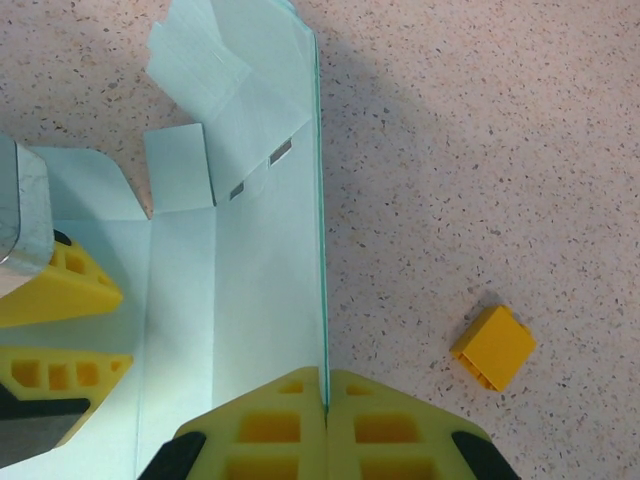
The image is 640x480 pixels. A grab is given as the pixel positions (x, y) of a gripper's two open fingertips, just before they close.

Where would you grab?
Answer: [[459, 311], [521, 378]]

